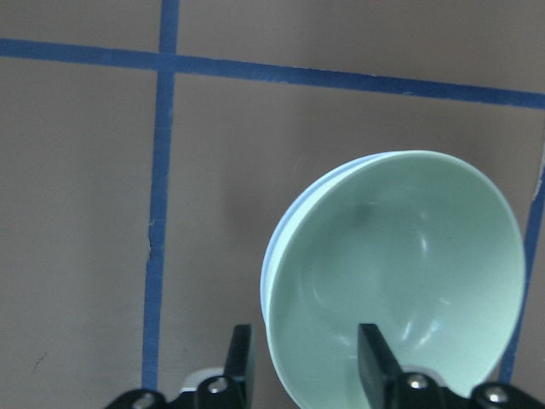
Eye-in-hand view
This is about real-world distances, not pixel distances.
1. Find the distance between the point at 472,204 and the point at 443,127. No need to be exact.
about 6 cm
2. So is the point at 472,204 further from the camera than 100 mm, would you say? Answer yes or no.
yes
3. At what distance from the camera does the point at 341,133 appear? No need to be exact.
about 24 cm
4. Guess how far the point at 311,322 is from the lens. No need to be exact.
about 23 cm
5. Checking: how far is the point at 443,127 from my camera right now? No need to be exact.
about 25 cm
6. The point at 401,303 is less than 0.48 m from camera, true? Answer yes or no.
yes
